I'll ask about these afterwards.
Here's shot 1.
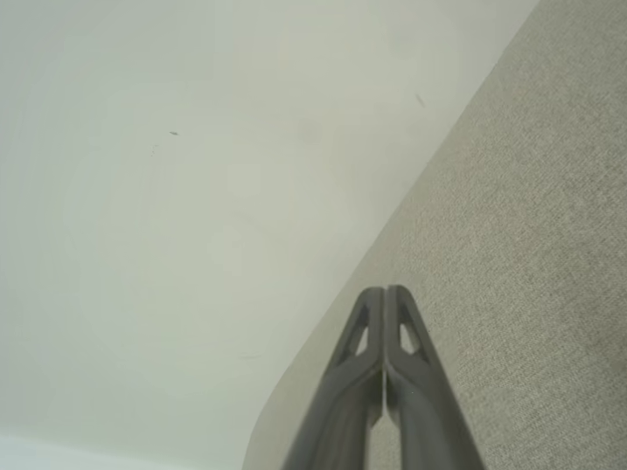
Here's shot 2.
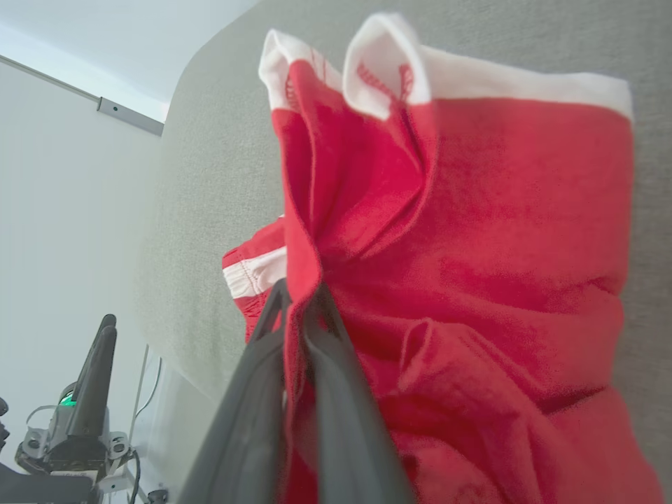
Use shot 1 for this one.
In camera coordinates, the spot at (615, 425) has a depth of 12.3 centimetres.
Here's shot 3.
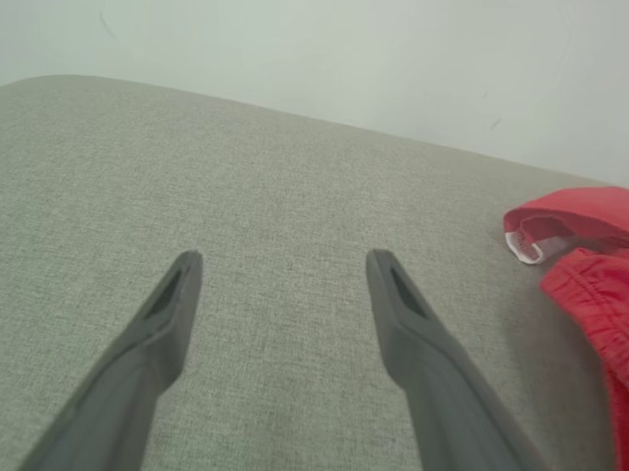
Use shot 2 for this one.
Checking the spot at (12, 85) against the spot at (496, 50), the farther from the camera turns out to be the spot at (12, 85).
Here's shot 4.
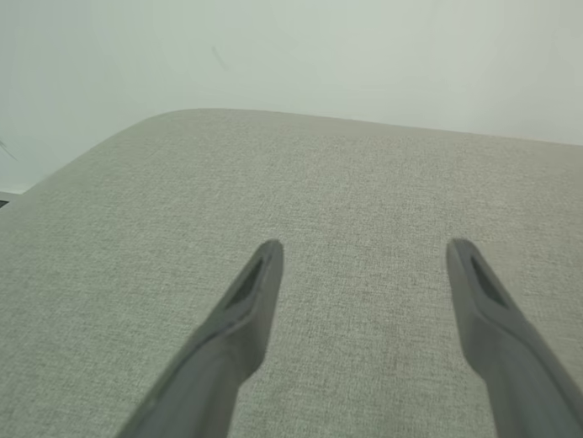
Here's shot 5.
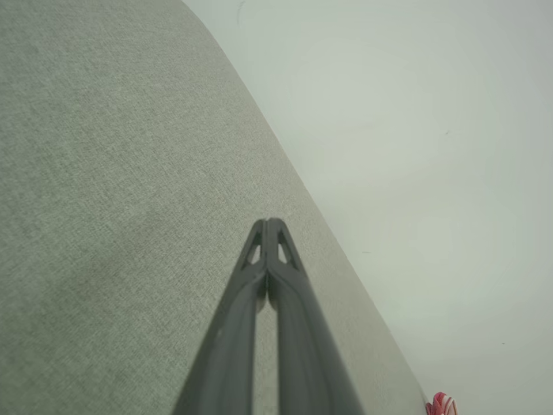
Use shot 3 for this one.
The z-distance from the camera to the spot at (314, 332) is 20.5 centimetres.
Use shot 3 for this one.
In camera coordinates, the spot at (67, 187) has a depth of 25.2 centimetres.
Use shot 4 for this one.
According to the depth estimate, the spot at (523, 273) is 22.8 centimetres from the camera.
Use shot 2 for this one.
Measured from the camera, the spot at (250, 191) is 31.0 centimetres away.
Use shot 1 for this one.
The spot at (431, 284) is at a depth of 29.8 centimetres.
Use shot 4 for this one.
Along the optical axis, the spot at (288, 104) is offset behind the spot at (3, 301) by 41.5 centimetres.
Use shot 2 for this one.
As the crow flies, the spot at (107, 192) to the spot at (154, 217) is 64.9 centimetres.
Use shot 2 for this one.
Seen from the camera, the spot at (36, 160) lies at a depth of 85.5 centimetres.
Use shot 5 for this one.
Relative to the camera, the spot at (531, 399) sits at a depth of 77.1 centimetres.
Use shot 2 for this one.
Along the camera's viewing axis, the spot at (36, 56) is 80.3 centimetres out.
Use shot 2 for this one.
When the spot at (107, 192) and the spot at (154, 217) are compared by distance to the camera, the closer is the spot at (154, 217).
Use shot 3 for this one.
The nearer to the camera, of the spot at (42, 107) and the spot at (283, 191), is the spot at (283, 191).
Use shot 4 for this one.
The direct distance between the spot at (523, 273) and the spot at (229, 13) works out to 56.7 centimetres.
